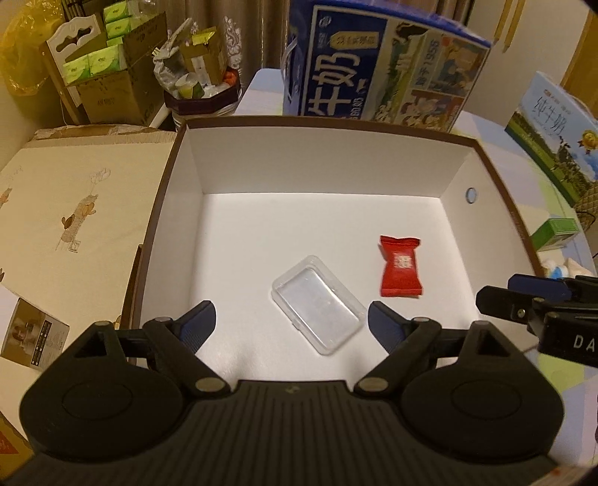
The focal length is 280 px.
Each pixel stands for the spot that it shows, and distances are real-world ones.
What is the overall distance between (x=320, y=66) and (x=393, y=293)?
27.1cm

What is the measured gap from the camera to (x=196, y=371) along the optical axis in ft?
0.212

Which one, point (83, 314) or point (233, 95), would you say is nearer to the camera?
point (83, 314)

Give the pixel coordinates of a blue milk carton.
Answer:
(374,75)

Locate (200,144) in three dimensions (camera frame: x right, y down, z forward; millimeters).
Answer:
(-97, -97, 271)

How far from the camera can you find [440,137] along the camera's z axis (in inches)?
10.79

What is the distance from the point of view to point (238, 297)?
0.276m

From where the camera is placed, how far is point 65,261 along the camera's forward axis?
55.6 cm

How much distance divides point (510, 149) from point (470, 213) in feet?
1.270

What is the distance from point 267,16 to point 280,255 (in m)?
1.358

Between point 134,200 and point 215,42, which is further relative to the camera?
point 215,42

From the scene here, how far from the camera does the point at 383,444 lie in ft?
0.133

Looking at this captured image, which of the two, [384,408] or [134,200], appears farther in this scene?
[134,200]

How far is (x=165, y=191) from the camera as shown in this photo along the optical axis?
0.207 meters

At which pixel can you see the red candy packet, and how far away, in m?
(400, 266), 0.283 m

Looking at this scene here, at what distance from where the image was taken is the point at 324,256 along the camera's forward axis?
30.8 cm

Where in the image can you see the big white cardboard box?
[321, 172]

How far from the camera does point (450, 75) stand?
301 millimetres

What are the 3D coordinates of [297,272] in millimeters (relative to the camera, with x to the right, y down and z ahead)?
(5, 38, 293)

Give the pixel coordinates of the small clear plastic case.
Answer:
[318,304]

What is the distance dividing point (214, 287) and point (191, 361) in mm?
217
